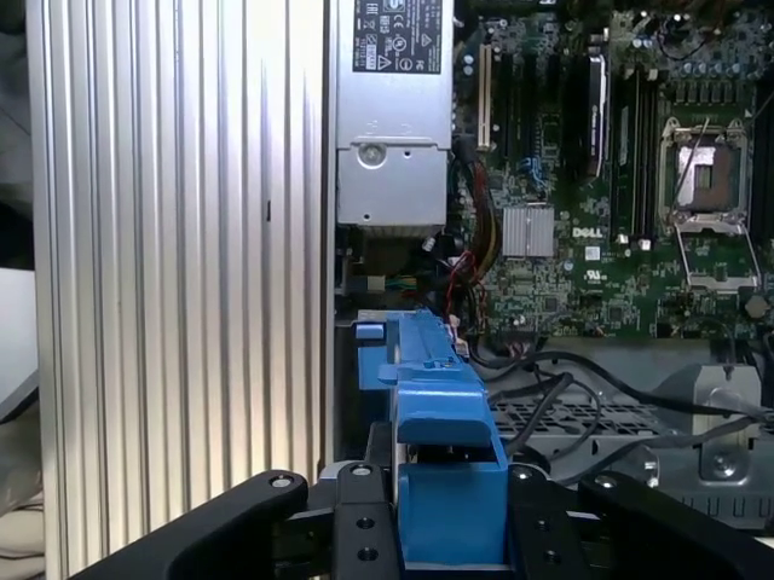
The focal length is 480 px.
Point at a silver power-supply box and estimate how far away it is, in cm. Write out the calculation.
Pixel: (393, 115)
Endpoints: (338, 116), (450, 118)
Span in the image = √((450 - 338)² + (118 - 116)²) = 112 px
Physical span ≈ 6.4 cm
Depth = focal length · physical span / span in the image = 480 · 6.4 / 112 = 27.4 cm
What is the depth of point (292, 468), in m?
0.442
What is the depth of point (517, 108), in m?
0.416
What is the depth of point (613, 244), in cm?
42.4
